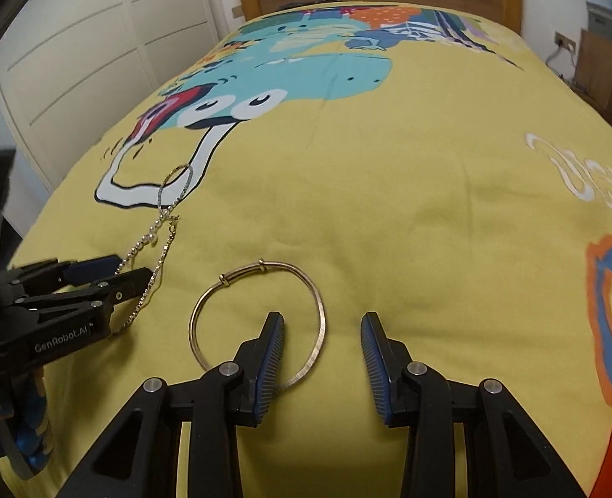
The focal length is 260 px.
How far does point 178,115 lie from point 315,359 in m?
0.375

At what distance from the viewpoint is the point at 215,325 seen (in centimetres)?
11.9

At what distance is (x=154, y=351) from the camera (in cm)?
11.6

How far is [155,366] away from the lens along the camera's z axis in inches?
4.35

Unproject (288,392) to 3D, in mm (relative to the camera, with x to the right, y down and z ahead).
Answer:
(-8, 59, 95)

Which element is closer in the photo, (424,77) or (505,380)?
(505,380)

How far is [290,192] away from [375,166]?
0.058 metres

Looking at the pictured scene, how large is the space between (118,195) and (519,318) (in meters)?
0.346

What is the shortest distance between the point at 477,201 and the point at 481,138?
8.7 cm

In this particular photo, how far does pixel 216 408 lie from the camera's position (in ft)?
0.191

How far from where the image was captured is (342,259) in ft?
0.410

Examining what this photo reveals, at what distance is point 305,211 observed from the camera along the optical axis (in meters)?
0.147

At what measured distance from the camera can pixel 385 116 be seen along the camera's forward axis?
201mm

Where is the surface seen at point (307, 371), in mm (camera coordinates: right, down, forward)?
(0, 50, 98)

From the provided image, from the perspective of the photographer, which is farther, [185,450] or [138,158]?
[138,158]

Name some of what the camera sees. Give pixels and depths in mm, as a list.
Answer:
- bed [400,218]: 132 mm

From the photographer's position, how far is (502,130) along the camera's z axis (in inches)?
6.87

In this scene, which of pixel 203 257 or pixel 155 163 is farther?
pixel 155 163
